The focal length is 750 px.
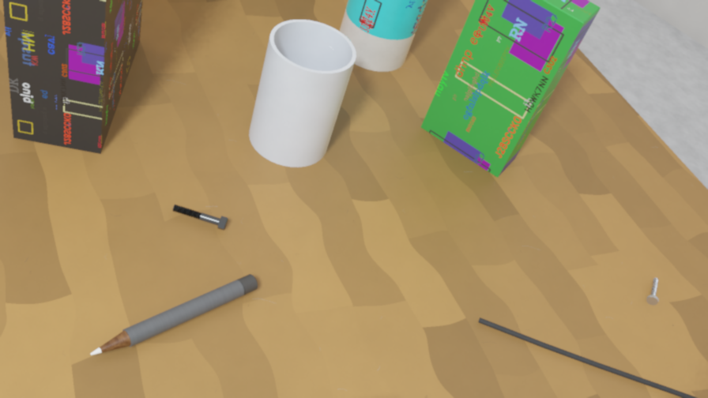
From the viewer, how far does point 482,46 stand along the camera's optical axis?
2.134 ft

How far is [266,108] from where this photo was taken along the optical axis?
0.617 m

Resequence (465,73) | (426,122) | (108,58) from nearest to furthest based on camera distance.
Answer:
(108,58) < (465,73) < (426,122)

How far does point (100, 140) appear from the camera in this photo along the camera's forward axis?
23.21 inches

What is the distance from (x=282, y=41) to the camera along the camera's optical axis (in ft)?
2.047

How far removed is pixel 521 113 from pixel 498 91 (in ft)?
0.092

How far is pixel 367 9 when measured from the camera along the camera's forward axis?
2.409 feet

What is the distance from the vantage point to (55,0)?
50.1cm

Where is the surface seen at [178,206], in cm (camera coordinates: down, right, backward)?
(0.6, -13.4, -57.5)

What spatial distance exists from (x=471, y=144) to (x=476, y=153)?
1.1 cm

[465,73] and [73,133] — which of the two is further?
[465,73]

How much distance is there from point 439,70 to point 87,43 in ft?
1.311

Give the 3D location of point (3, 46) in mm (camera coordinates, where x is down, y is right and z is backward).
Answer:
(-134, -306, -658)

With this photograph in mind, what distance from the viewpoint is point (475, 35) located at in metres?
0.649

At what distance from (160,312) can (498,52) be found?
351mm

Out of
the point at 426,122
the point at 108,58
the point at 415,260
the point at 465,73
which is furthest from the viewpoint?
the point at 426,122

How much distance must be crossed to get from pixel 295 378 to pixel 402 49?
39.1cm

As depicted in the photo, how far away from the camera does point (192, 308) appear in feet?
1.674

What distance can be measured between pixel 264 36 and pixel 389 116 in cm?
15.7

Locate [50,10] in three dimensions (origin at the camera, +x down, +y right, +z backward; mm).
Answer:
(-127, -205, -507)

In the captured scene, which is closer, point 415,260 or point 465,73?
point 415,260

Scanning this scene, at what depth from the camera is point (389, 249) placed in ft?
2.007

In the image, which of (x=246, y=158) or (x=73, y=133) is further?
(x=246, y=158)
